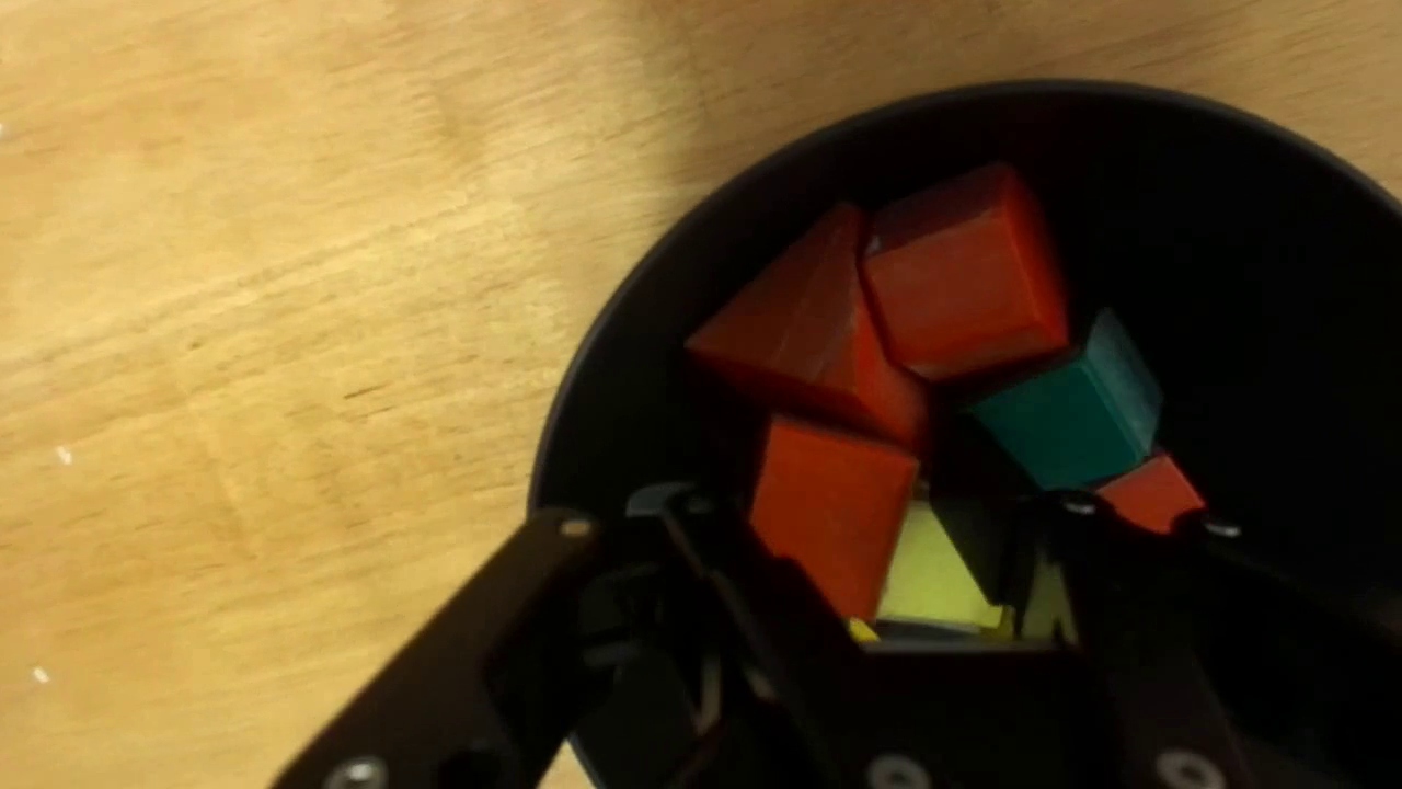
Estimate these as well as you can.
Find the true width of the red cube located at (970, 286). [centimetres]
Answer: 3cm.
How far are the red cube located at (970, 286) and the green block located at (1073, 423) from each other? [centimetres]
Answer: 3cm.
Not the pixel distance, the real one: how far is the red-orange cube located at (838, 500) from the red wedge-shaped block located at (805, 312)? [centimetres]
Answer: 4cm.
